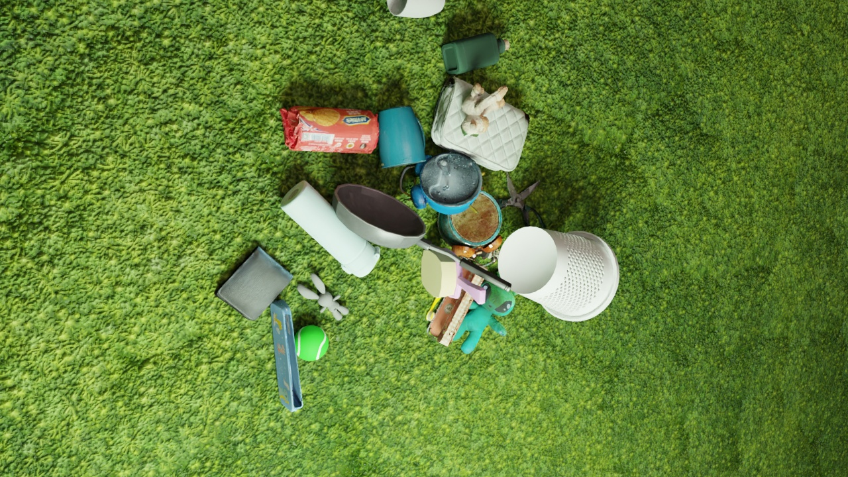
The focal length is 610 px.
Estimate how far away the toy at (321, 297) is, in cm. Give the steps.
Edge pixels: (299, 284), (340, 320)
True size parallel to the image plane ≈ 10.3 cm
Size in the image = √((340 - 299)² + (320 - 284)²) = 55 px
Depth = focal length · true size / size in the image = 610 · 10.3 / 55 = 114.2 cm
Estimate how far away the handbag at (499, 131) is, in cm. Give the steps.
Edge pixels: (436, 106), (523, 148)
True size parallel to the image plane ≈ 19.0 cm
Size in the image = √((523 - 436)² + (148 - 106)²) = 97 px
Depth = focal length · true size / size in the image = 610 · 19.0 / 97 = 119.5 cm
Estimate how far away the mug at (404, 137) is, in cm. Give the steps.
Edge pixels: (401, 106), (401, 165)
True size parallel to the image plane ≈ 11.0 cm
Size in the image = 165 - 106 = 59 px
Depth = focal length · true size / size in the image = 610 · 11.0 / 59 = 113.7 cm
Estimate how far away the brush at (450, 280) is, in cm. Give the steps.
Edge pixels: (421, 278), (487, 288)
True size parallel to the image plane ≈ 12.5 cm
Size in the image = √((487 - 421)² + (288 - 278)²) = 67 px
Depth = focal length · true size / size in the image = 610 · 12.5 / 67 = 113.8 cm
